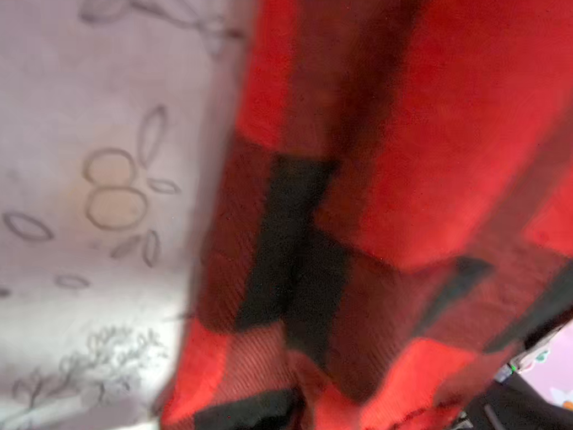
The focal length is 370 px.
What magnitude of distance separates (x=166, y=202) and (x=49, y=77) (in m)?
0.022

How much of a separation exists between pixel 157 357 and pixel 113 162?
4.7cm

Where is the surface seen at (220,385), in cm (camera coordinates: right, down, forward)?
(-1.6, 3.9, 8.7)

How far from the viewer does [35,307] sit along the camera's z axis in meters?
0.059

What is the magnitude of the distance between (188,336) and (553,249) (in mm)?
76

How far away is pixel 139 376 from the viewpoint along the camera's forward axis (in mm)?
82

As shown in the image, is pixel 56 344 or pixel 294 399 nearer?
pixel 56 344

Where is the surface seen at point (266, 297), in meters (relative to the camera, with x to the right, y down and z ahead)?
(-0.004, 0.016, 0.074)

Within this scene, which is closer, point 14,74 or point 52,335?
point 14,74

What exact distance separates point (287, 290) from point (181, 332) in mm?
27

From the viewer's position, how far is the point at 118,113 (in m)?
0.050

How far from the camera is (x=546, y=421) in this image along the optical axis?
15.5cm

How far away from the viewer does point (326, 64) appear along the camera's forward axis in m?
0.051

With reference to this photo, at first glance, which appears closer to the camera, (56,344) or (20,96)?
(20,96)

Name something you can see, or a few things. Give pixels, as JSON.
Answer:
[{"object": "blurred shirt hem", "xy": [435, 142]}]

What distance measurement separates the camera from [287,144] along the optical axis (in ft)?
0.188

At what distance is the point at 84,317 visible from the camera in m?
0.065

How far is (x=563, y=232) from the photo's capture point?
0.214 feet
